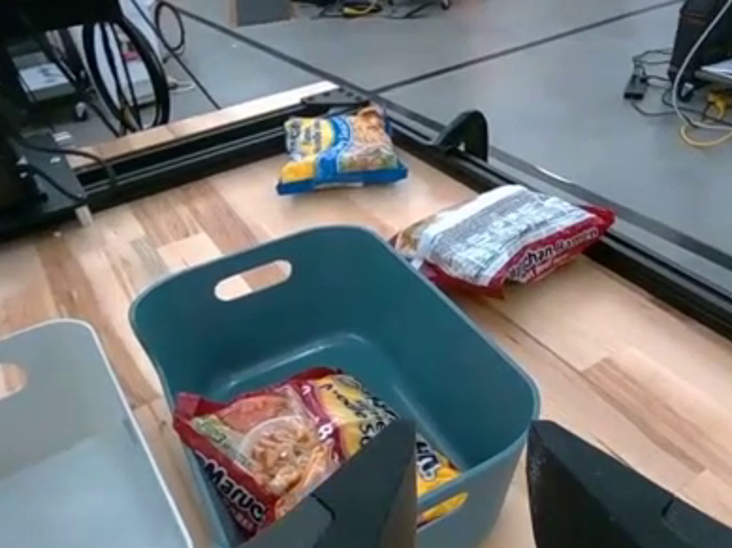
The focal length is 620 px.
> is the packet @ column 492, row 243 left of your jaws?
no
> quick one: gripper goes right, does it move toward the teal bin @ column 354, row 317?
no
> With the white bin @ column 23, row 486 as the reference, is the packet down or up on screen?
up
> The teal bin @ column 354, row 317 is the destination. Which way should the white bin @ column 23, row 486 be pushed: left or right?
right
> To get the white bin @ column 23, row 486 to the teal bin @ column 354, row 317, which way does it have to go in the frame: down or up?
up
